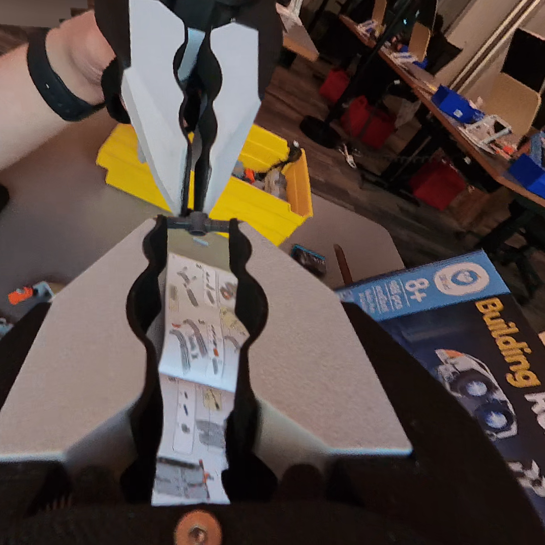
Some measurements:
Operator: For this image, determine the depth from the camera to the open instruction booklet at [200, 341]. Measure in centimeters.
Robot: about 42.3 cm
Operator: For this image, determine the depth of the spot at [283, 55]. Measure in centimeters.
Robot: about 161.4 cm
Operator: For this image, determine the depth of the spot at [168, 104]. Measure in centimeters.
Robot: about 15.8 cm
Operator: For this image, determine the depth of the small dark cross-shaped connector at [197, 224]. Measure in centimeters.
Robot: about 16.0 cm
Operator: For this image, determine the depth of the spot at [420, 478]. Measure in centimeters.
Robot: about 6.6 cm
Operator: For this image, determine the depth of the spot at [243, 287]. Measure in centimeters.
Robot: about 10.7 cm
